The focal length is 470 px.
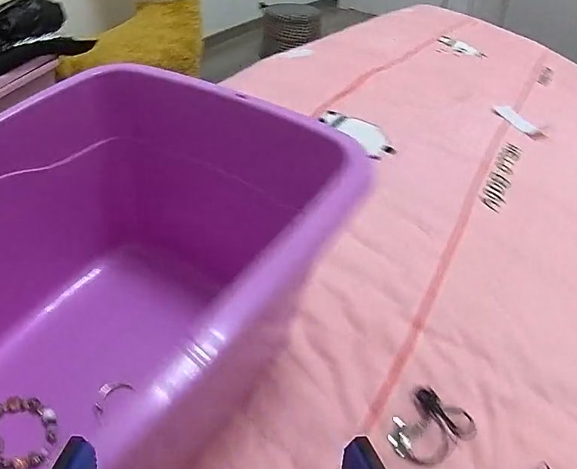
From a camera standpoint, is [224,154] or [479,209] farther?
[479,209]

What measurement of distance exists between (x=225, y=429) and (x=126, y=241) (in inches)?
8.60

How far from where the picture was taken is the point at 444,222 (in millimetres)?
521

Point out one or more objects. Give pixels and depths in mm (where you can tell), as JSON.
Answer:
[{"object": "metal ring", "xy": [433, 429]}, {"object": "beaded bracelet", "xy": [20, 436]}, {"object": "purple plastic tub", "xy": [293, 277], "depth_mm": 207}, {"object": "thin silver ring bangle", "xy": [113, 388]}]

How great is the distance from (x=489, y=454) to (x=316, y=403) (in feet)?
0.50

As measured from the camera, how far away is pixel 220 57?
209.8 centimetres

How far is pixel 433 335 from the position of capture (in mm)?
403

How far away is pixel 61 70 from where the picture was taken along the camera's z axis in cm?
120.7

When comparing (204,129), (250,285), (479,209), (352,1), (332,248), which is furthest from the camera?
(352,1)

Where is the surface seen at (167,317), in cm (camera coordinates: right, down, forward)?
(-10.6, 7.1, 39.3)

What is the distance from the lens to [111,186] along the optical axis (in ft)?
1.32

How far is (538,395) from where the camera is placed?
367 millimetres

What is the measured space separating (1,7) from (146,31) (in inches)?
21.99

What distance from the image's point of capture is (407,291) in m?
0.44

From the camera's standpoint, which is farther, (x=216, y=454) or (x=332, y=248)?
(x=332, y=248)

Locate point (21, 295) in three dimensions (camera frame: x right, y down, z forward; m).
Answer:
(-0.231, 0.045, 0.355)

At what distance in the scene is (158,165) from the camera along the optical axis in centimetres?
38.9

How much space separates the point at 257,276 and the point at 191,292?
0.24 meters
